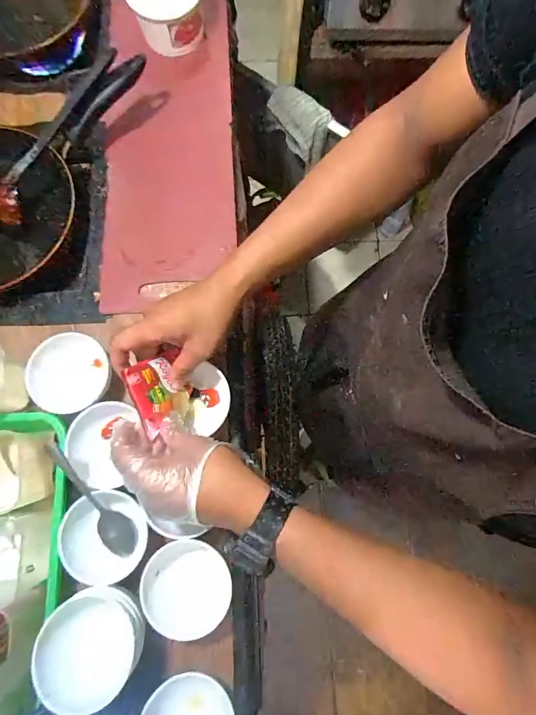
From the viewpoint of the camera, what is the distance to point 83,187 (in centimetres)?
53.5

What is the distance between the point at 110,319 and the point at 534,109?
1.547 feet

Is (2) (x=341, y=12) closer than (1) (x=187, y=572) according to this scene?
No

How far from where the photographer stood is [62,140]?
490 mm

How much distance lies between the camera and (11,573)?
426 mm

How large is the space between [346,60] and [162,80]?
497 mm

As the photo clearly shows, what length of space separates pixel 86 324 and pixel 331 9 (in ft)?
2.465

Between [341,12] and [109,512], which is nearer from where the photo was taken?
[109,512]

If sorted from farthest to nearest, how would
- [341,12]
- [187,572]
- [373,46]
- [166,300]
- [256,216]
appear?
[256,216] → [373,46] → [341,12] → [187,572] → [166,300]

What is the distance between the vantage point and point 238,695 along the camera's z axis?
410 millimetres

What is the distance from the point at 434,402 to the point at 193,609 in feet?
1.109

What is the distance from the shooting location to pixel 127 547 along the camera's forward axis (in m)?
0.424

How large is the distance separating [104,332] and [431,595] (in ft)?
1.512

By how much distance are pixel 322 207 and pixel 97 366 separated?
1.092ft

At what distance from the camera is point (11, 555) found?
0.436 metres

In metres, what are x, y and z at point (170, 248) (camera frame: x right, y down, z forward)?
(-0.136, -0.151, 0.529)

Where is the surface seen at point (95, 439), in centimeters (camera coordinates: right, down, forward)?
(-20.9, 9.9, 46.2)

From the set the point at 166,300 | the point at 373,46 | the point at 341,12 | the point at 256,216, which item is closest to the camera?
the point at 166,300

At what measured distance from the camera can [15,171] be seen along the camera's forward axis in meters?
0.480

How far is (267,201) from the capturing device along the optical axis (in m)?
1.261

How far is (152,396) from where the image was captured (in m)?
0.403

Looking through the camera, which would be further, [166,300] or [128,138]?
[128,138]

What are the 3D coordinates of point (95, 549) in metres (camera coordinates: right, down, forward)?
(-0.189, 0.210, 0.418)
